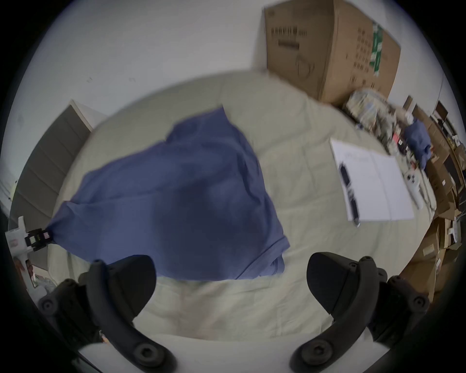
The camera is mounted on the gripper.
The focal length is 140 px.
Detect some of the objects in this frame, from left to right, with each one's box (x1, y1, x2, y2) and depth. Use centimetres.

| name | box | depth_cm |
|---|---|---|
| blue cloth | [47, 107, 289, 280] | 23.4 |
| black pen | [339, 162, 360, 227] | 23.9 |

